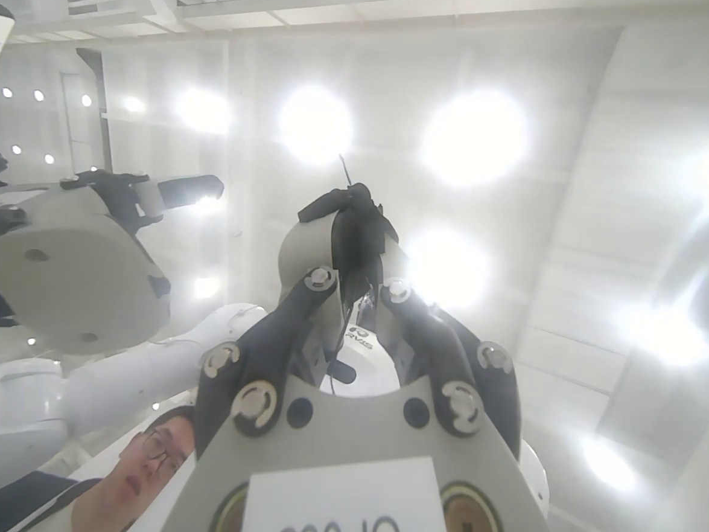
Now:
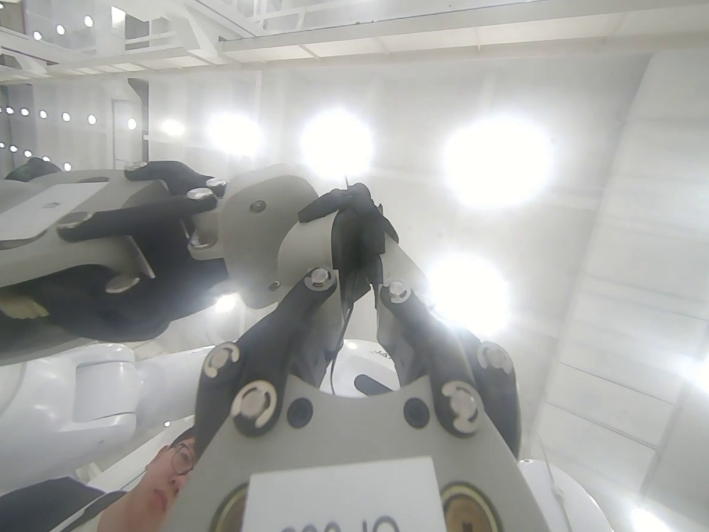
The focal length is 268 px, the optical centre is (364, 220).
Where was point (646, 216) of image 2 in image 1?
[610, 188]
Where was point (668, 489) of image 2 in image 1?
[618, 429]
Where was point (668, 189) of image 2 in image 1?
[631, 162]
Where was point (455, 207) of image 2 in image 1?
[433, 184]
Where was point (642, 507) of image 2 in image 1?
[597, 443]
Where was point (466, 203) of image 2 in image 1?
[444, 180]
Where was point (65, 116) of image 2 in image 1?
[6, 92]
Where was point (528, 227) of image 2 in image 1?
[503, 202]
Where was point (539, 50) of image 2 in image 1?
[515, 21]
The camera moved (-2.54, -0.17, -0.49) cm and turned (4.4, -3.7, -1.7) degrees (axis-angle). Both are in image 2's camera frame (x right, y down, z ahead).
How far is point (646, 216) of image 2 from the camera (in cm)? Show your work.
Match in image 1: (610, 188)
Lens distortion: small
Without the rotation = (610, 188) rotated by (-4.4, 3.7, 1.7) degrees = (643, 215)
Disparity in x = 643 − 646 = -3 px, too small to triangulate
Depth by eye ≈ 169.4 cm
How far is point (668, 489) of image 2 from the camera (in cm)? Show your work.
Match in image 1: (618, 429)
Lens distortion: small
Without the rotation = (618, 429) rotated by (-4.4, 3.7, 1.7) degrees = (666, 490)
Disparity in x = 666 − 668 = -2 px, too small to triangulate
Depth by eye ≈ 173.7 cm
